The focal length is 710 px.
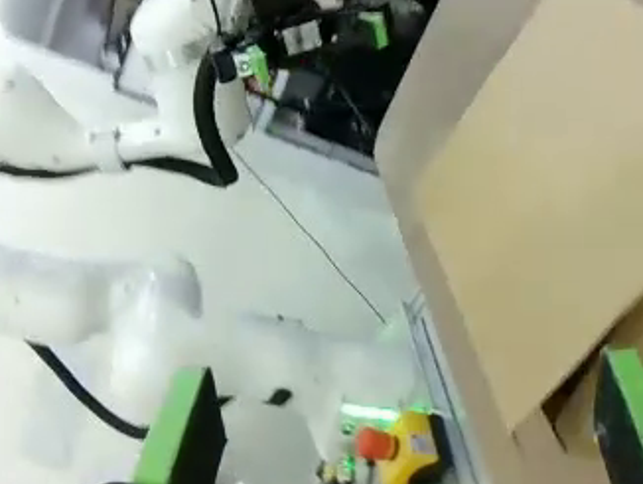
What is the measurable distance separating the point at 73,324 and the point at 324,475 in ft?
1.529

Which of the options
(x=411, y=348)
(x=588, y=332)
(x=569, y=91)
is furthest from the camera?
(x=411, y=348)

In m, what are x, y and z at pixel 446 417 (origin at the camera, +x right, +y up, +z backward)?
(0.148, -0.215, -0.848)

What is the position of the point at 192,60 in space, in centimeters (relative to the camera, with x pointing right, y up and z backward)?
(-12.7, 17.2, -67.0)

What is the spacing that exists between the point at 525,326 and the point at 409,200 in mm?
471

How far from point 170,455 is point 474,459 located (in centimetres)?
70.2

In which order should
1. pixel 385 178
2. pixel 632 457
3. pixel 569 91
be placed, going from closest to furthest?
1. pixel 632 457
2. pixel 569 91
3. pixel 385 178

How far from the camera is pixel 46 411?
2065 millimetres

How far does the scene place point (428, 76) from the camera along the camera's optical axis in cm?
85.7

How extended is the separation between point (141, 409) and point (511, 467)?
49.3 cm

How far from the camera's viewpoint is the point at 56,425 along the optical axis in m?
2.080

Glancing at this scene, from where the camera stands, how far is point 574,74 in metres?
0.364

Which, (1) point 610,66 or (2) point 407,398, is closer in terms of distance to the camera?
(1) point 610,66

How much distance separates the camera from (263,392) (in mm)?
895

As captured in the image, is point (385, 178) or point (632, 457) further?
point (385, 178)

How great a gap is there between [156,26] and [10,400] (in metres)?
1.701

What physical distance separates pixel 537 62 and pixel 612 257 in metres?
0.169

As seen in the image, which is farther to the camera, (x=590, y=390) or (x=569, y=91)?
(x=569, y=91)

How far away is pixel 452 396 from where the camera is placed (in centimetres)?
85.0

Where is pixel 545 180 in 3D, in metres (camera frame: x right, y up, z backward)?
(0.116, 0.031, -0.359)

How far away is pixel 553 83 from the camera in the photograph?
0.384 metres

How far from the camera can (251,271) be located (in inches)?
77.13

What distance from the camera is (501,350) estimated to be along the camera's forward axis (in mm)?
343
